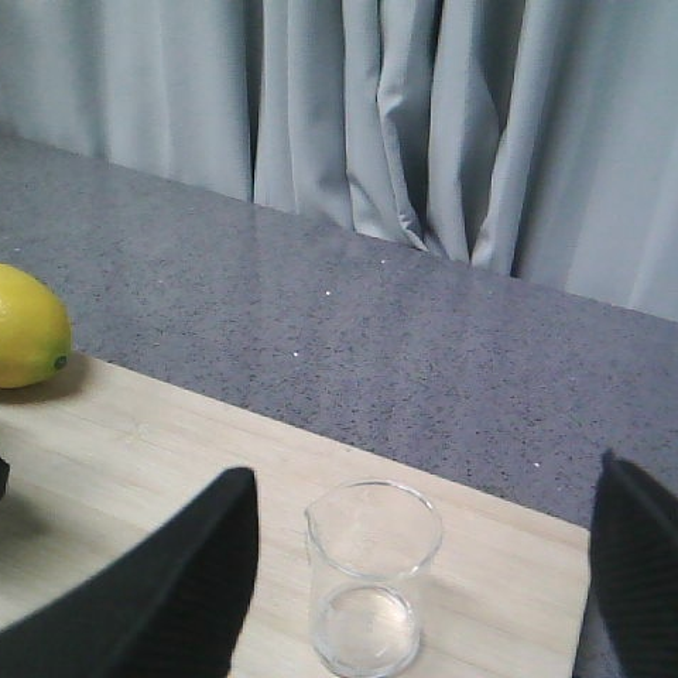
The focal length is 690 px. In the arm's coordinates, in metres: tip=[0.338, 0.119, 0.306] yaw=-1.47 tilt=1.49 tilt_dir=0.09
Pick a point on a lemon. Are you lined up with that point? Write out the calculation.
Lemon: at (14, 325)
Spot straight below the gripper: below the picture
Gap right in the picture ≈ -0.205 m
Gap up in the picture ≈ 0.235 m
Picture right, in the arm's axes = (cos(yaw), sin(yaw)) = (cos(-1.47), sin(-1.47)) = (0.101, -0.995)
Picture up, in the arm's axes = (-sin(yaw), cos(yaw)) = (0.995, 0.101)
Move = gap right * picture right + gap up * picture up = -0.205 * (0.101, -0.995) + 0.235 * (0.995, 0.101) = (0.213, 0.228) m
New position = tip + move = (0.338, 0.119) + (0.213, 0.228) = (0.551, 0.347) m
Distance to move = sqrt(0.213^2 + 0.228^2) = 0.312 m
Lined up (within 0.02 m)? 0.312 >= 0.02, so no
